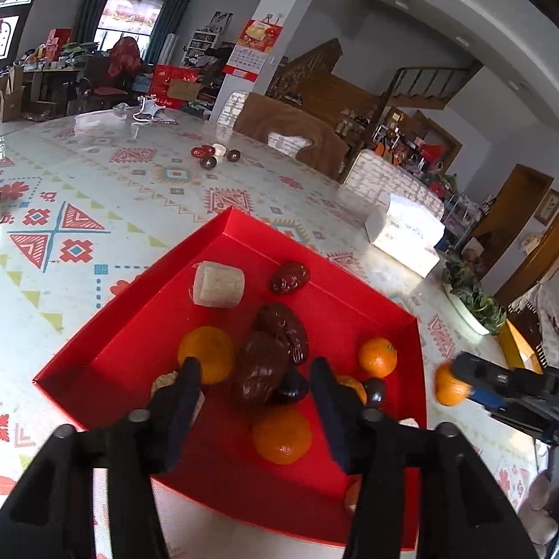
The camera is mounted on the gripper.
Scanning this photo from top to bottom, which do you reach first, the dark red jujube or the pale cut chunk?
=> The pale cut chunk
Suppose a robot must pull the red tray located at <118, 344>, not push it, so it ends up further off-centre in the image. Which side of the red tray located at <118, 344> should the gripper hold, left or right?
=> Left
